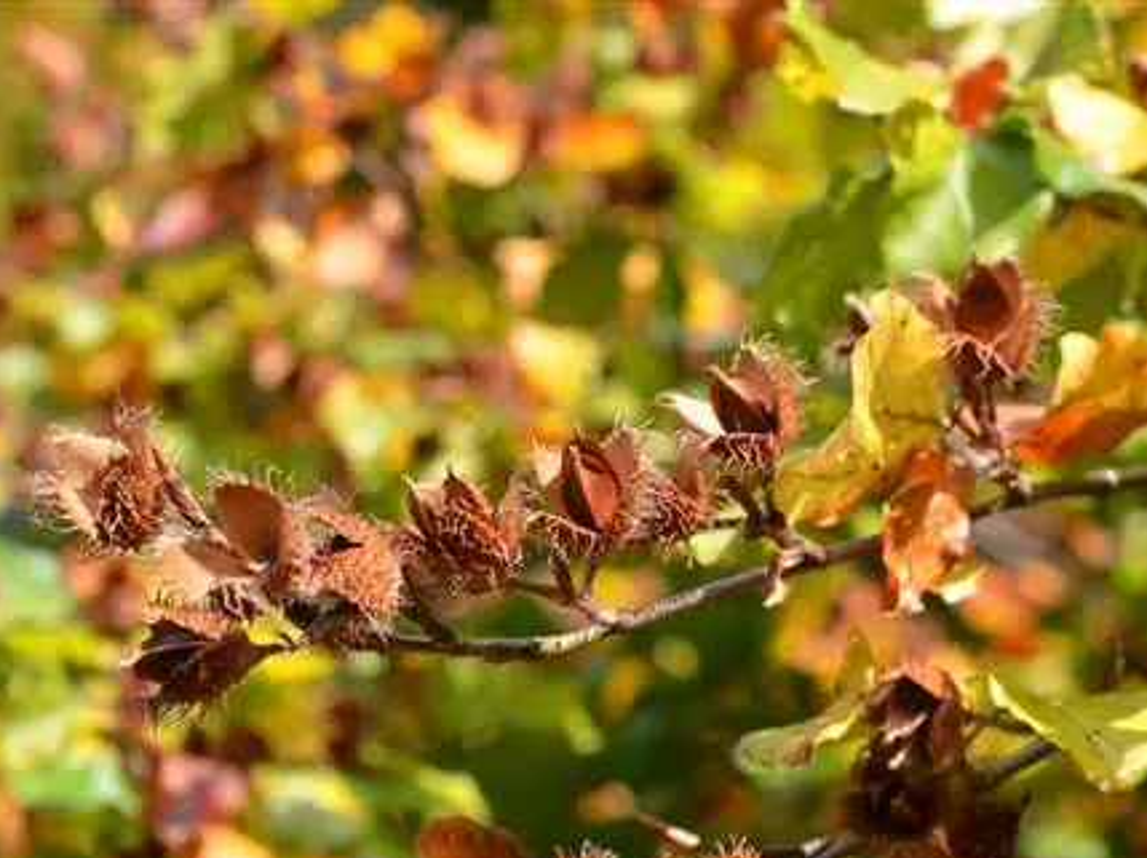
> What's the actual width across the spiky beech nut husk located at (236,554), in cm? Answer in JSON.
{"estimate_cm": 2.1}
> If I'm looking through this camera, how far away is the green leaf located at (1102,728), in cm? Answer in JSON.
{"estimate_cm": 58.9}
> From end to end, how long is the brown seed pod located at (193,664), in cm? Answer in JSON.
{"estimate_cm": 2.2}
